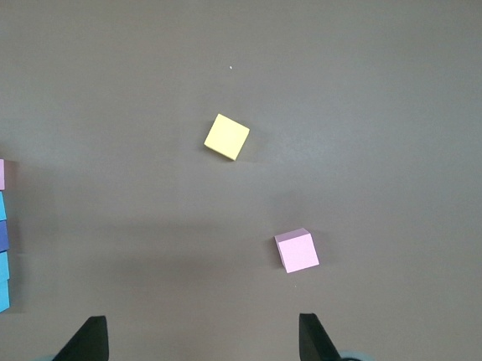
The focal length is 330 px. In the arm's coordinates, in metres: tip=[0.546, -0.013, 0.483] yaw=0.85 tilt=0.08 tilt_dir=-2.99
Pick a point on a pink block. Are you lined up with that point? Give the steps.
Pink block: at (294, 244)
Spot straight below the gripper: (233, 216)
Gap right in the image ≈ 0.112 m
Gap up in the image ≈ -0.045 m
Image right, in the arm's axes = (cos(yaw), sin(yaw)) = (cos(0.85), sin(0.85)) = (0.660, 0.751)
Image up, in the arm's axes = (-sin(yaw), cos(yaw)) = (-0.751, 0.660)
Move = gap right × image right + gap up × image up = 0.112 × (0.660, 0.751) + (-0.045) × (-0.751, 0.660) = (0.108, 0.054) m
Target = tip + move = (0.546, -0.013) + (0.108, 0.054) = (0.654, 0.041) m
Length of the move = √(0.108² + 0.054²) = 0.121 m
Lined up (within 0.02 m)? 0.121 ≥ 0.02, so no
